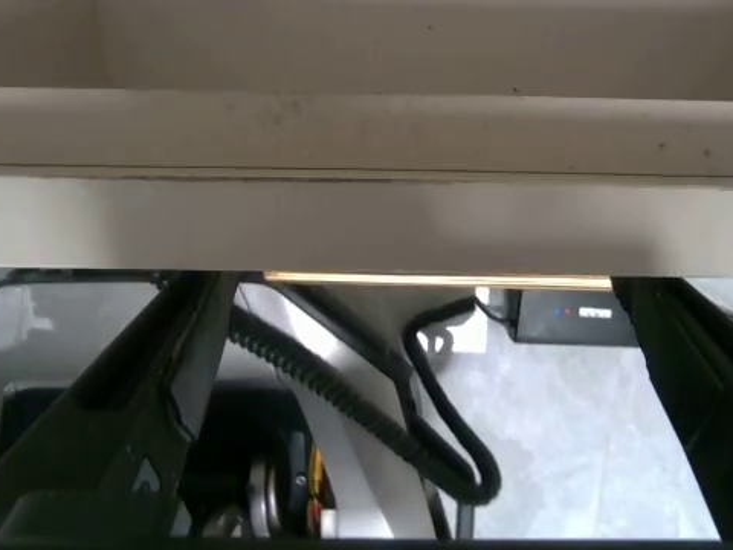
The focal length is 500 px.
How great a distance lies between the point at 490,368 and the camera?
760 mm

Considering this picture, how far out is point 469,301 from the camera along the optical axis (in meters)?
0.722

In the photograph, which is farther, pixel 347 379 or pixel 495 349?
pixel 495 349

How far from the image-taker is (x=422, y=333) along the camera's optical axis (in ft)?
2.445

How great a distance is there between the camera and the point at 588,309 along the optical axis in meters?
0.671

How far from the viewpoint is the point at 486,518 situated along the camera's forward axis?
32.75 inches

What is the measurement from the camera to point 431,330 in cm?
74.2

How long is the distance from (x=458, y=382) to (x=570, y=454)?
0.737 feet

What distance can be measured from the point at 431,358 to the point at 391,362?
28.8cm

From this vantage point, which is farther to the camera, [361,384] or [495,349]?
[495,349]

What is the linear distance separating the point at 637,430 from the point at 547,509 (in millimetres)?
200

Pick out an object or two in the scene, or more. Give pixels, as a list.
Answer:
- gold handle (439,281)

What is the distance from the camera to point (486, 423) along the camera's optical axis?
0.791 metres

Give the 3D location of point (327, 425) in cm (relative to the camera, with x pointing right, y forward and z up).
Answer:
(-3.6, 47.0, -14.0)

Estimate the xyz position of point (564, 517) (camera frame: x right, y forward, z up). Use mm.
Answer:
(334, 826, -409)

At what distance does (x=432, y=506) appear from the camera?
51.0 centimetres

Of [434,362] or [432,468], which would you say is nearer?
[432,468]

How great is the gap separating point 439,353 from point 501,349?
94 millimetres
